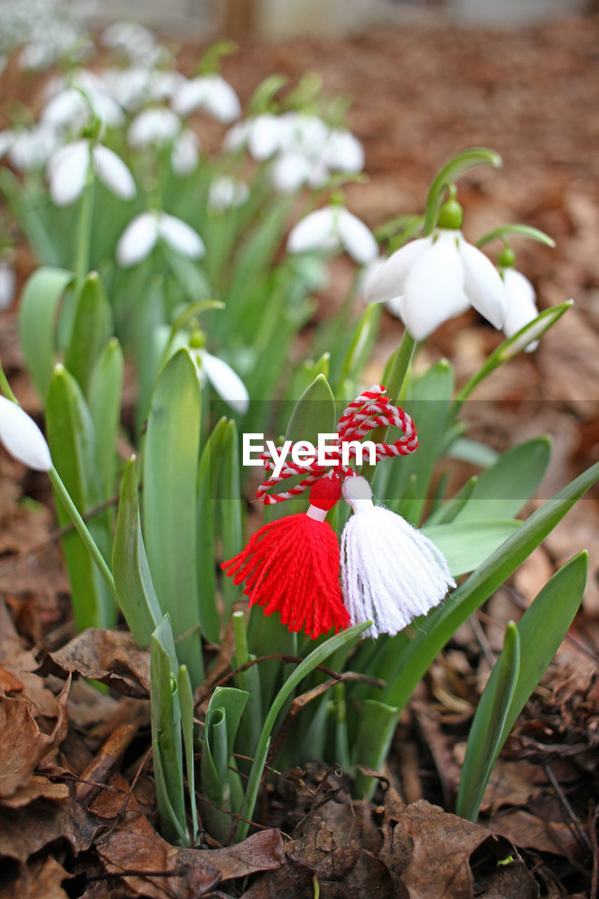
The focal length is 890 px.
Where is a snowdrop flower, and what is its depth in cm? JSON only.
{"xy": [438, 283], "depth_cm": 19.9}
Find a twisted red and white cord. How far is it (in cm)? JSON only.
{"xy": [347, 434], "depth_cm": 20.6}
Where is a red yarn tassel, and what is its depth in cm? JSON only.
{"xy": [297, 567], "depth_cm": 20.5}
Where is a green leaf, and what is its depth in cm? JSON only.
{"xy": [175, 500], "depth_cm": 25.3}
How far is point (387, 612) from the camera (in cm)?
20.3
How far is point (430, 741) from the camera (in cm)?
30.1
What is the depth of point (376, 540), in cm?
20.2
